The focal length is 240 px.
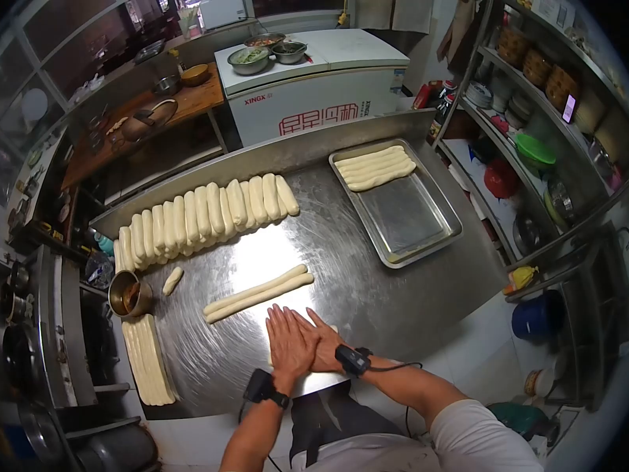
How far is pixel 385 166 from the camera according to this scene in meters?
0.73

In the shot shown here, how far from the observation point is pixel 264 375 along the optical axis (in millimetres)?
398

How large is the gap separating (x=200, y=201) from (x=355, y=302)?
1.585 ft

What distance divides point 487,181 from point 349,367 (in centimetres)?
180.9

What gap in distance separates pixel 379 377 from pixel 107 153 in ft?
5.15

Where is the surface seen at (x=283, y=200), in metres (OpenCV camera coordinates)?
(-0.085, -0.098, 0.663)

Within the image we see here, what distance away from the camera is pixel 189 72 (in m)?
1.05

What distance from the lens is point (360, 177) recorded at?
2.324ft

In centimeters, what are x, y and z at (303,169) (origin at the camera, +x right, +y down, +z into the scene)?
(-3.2, -20.8, 74.4)

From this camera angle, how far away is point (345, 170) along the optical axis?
719 mm

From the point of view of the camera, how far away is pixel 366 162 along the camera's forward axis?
2.412 feet

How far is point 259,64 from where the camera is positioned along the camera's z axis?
940 millimetres

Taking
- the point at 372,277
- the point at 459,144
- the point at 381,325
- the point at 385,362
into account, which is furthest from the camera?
the point at 459,144

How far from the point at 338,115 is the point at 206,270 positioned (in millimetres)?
1215

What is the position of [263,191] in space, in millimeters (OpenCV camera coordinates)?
(-141, -124, 655)

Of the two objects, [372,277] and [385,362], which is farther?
[372,277]

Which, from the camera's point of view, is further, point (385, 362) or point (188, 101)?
point (188, 101)

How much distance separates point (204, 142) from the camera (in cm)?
133.6

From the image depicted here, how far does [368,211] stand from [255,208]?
0.32 m

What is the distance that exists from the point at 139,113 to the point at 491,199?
2.43 m

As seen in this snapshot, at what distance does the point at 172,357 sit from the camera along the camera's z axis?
50.7 cm

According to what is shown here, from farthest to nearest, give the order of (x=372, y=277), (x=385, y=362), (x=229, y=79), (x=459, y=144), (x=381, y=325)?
(x=459, y=144) → (x=229, y=79) → (x=372, y=277) → (x=381, y=325) → (x=385, y=362)

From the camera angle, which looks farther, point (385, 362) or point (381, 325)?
point (381, 325)
